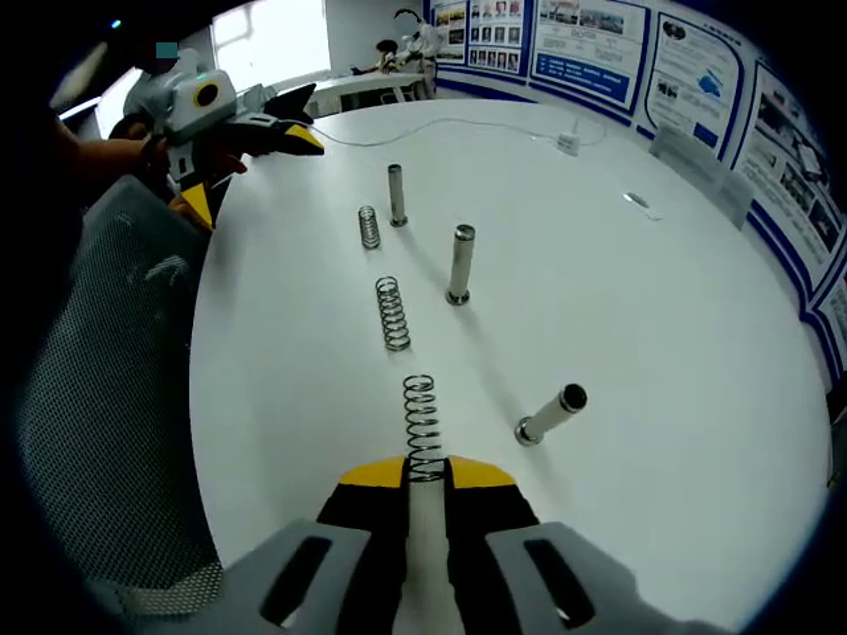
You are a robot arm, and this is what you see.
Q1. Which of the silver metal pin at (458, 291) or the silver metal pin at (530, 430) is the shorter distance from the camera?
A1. silver metal pin at (530, 430)

